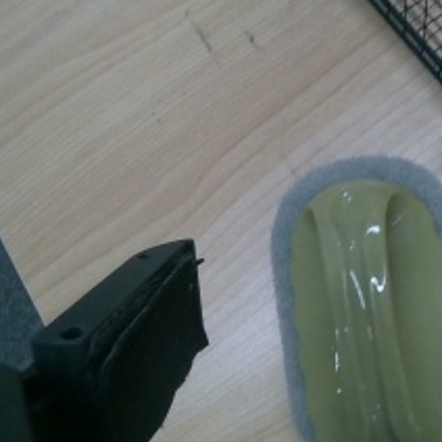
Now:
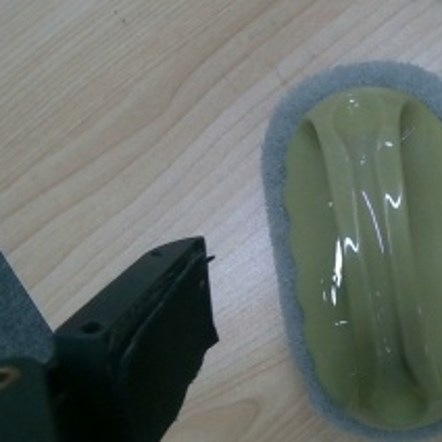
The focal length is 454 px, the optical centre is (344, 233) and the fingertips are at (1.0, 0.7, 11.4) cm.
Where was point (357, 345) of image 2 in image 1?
[349, 413]
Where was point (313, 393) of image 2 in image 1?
out of view
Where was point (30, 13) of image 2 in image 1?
[83, 115]
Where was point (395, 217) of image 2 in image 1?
[380, 297]
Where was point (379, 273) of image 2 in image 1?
[365, 347]
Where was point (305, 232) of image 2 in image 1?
[306, 307]
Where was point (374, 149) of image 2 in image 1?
[362, 235]
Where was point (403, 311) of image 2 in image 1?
[388, 384]
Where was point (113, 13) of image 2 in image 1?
[151, 114]
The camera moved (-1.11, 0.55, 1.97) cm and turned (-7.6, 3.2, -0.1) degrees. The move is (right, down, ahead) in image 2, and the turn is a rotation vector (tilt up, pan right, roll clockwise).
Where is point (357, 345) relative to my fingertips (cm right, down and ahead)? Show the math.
In image 1: (349, 413)
Lens distortion: small
With the camera's turn undone = (349, 413) rotated by (7.6, -3.2, 0.1) degrees = (324, 347)
Disparity in x = 324 - 357 = -33 px
Pixels from centre = 324 - 344 = -20 px
Depth = (focal length * move right - pixels from centre * move ahead) / disparity = (454 * (-1.11) - (-20) * 1.97) / (-33) = (-503.94 - (-39.4)) / (-33) = -464.54 / (-33) = 14.1 cm
Right of the camera = (x - centre x) * depth / focal length = (357 - 344) * 14.1 / 454 = 0.4 cm
Down from the camera = (y - centre y) * depth / focal length = (345 - 233) * 14.1 / 454 = 3.5 cm
From the fingertips = (right, down, depth) - fingertips = (0.4, 3.5, 14.1) - (1.0, 0.7, 11.4) = (-0.6, 2.8, 2.7) cm
Would the fingertips close on that exact spot? no
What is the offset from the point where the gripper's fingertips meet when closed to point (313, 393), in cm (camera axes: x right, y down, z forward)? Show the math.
In image 1: out of view, so can't triangulate
Depth: about 16.5 cm
Right of the camera = (x - centre x) * depth / focal length = (313 - 344) * 16.5 / 454 = -1.1 cm
Down from the camera = (y - centre y) * depth / focal length = (393 - 233) * 16.5 / 454 = 5.8 cm
From the fingertips = (right, down, depth) - fingertips = (-1.1, 5.8, 16.5) - (1.0, 0.7, 11.4) = (-2.1, 5.1, 5.1) cm
Would the fingertips close on that exact spot? no
